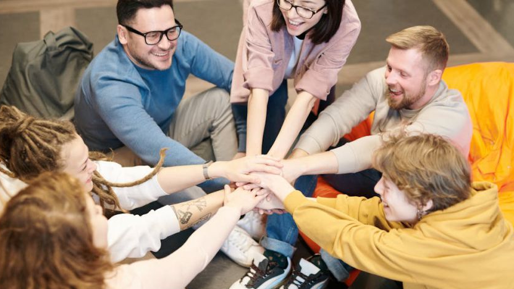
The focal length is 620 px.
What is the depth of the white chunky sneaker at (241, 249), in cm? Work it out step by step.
Edge pixels: (231, 231), (261, 255)
Physical size across the view ≈ 16.8 cm
Size in the image = √((261 - 231)² + (255 - 231)²) = 38 px
Depth = focal length · physical size / size in the image = 620 · 16.8 / 38 = 274.1 cm
